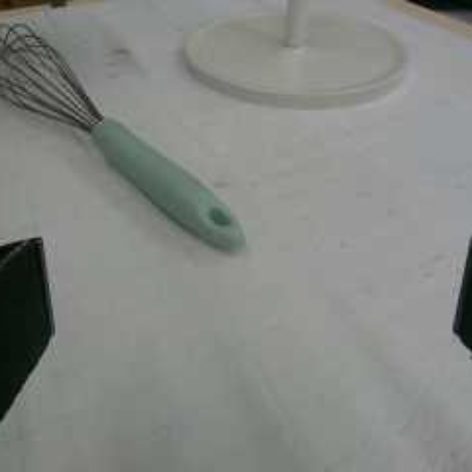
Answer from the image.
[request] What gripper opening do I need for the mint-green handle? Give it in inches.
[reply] It measures about 0.9 inches.
